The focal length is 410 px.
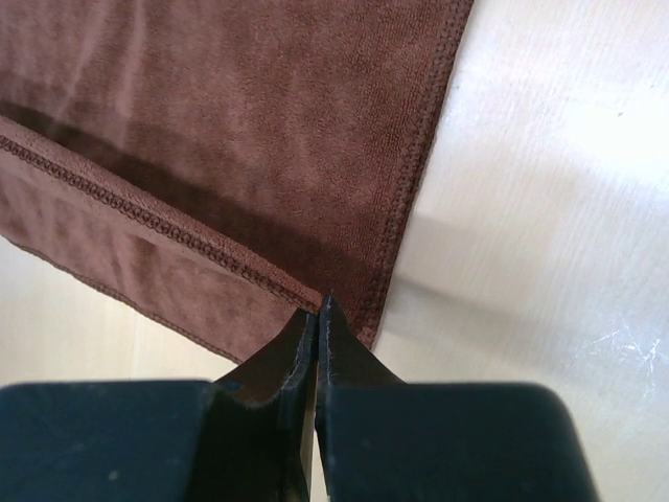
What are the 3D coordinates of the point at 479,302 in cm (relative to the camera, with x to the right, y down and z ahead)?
(5.8, 2.0, 16.8)

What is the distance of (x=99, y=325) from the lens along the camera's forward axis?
27.6cm

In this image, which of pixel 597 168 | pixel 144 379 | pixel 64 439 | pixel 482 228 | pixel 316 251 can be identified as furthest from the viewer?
pixel 144 379

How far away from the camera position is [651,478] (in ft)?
0.516

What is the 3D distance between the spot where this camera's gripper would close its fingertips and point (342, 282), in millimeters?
40

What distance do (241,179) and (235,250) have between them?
0.133 feet

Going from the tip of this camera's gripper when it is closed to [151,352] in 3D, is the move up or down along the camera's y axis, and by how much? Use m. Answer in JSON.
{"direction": "down", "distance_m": 0.043}

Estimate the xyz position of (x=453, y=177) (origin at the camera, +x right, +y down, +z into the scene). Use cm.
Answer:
(4.6, -3.0, 16.1)

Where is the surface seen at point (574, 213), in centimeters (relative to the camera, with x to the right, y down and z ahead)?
(8.5, -1.4, 14.7)

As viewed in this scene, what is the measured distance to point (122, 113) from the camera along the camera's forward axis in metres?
0.216

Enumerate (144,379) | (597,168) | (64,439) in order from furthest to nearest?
(144,379) → (597,168) → (64,439)

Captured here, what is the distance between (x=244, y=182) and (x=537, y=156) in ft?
0.411

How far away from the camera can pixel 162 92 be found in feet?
0.662

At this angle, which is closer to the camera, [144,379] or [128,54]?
[128,54]

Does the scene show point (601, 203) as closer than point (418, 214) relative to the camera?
Yes

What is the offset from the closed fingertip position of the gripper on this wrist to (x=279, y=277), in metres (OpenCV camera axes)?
(-0.018, -0.009, 0.023)

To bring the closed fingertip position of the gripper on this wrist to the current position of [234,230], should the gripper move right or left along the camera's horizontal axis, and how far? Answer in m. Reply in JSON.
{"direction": "left", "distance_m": 0.045}

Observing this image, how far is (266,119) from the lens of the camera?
7.13 inches

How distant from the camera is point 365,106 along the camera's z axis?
16.1 centimetres

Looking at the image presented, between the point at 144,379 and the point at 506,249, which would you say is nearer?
the point at 506,249

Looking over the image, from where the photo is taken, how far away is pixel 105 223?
0.820ft

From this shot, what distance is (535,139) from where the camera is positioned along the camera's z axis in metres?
0.147

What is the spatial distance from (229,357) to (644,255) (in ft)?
0.649

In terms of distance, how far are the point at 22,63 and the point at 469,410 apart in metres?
0.310

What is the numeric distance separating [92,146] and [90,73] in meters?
0.039

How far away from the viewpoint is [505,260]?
16.1cm

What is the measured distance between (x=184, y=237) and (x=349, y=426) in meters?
0.159
